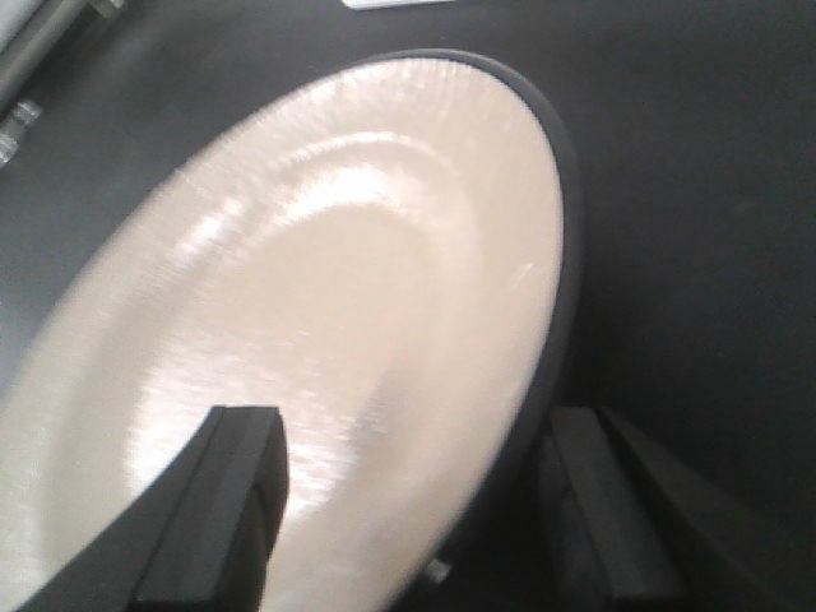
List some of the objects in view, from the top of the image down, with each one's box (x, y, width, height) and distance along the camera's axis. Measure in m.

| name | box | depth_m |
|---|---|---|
| white object | [0, 59, 562, 553] | 0.220 |
| metal object | [423, 558, 30, 27] | 0.120 |

